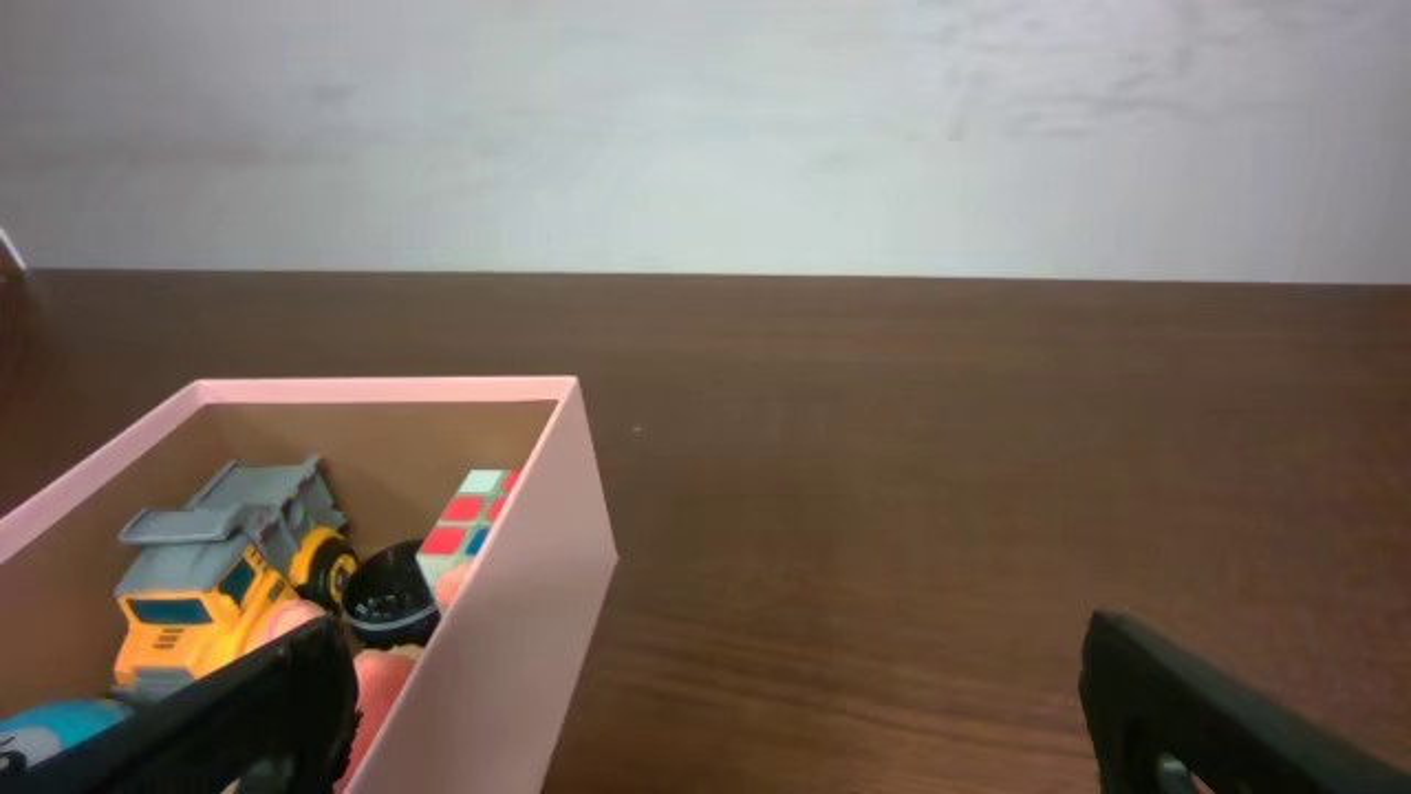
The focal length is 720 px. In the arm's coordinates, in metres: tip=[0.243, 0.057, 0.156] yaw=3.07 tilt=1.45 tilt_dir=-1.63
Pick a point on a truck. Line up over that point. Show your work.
Truck: at (243, 552)
Where the gripper would land: below the picture
Error right in the picture ≈ -0.193 m
Error up in the picture ≈ 0.144 m
Picture right, in the arm's axes = (cos(yaw), sin(yaw)) = (cos(3.07), sin(3.07)) = (-0.997, 0.072)
Picture up, in the arm's axes = (-sin(yaw), cos(yaw)) = (-0.072, -0.997)
Move = error right · picture right + error up · picture up = -0.193 · (-0.997, 0.072) + 0.144 · (-0.072, -0.997) = (0.182, -0.157) m
Goal = tip + move = (0.243, 0.057) + (0.182, -0.157) = (0.425, -0.100) m
Length of the move = √(0.182² + (-0.157)²) = 0.240 m
Lined up to begin with (within 0.02 m)? 0.240 ≥ 0.02, so no
